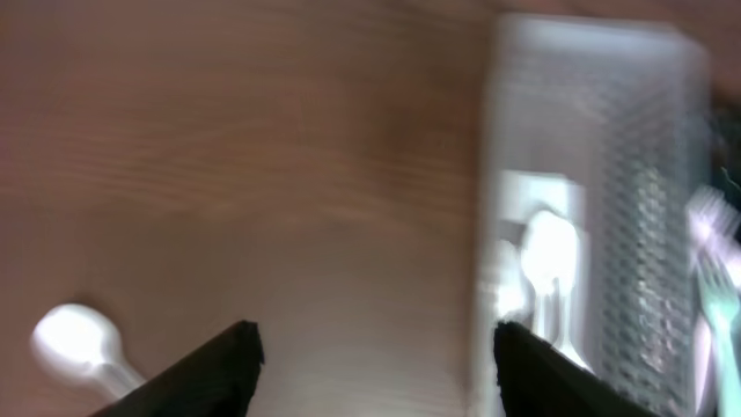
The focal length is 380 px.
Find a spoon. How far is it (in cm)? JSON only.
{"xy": [75, 339], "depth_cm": 31.7}
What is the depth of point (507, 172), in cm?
34.7
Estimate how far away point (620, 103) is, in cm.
35.6
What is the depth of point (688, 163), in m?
0.346
